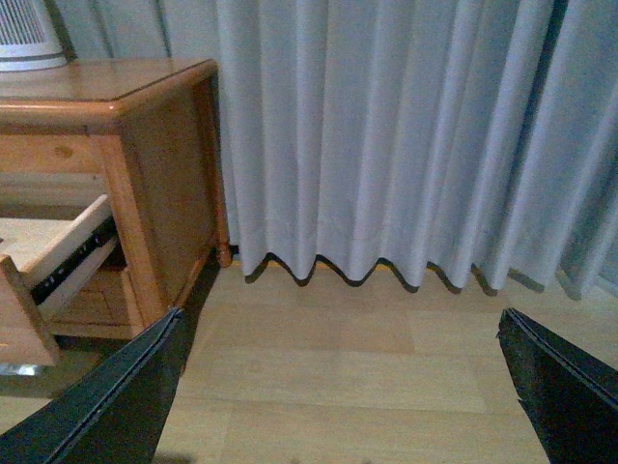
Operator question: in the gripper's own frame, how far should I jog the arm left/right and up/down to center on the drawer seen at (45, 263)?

left 30.0 cm; down 16.6 cm

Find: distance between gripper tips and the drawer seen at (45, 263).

43.8 cm

